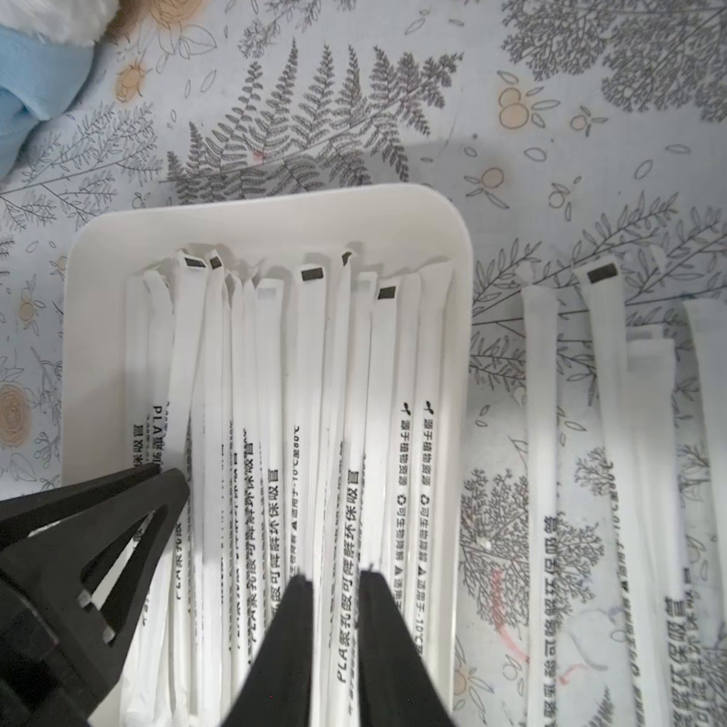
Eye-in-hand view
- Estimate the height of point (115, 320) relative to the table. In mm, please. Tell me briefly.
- Measured up from the table, point (115, 320) is at 18 millimetres.
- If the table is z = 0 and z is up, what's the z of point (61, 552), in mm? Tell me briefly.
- Measured up from the table, point (61, 552) is at 81 millimetres.
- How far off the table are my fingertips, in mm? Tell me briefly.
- To bring its tips level with the table, the hand must descend 94 millimetres.
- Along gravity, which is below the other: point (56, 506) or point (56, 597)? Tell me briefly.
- Of point (56, 506) and point (56, 597), point (56, 506) is lower.
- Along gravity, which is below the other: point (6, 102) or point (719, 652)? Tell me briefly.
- The one that's lower is point (719, 652).
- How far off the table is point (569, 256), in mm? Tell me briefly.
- Relative to the table, the height of point (569, 256) is 0 millimetres.
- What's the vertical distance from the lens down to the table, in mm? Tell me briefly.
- The camera is 184 millimetres above the table.
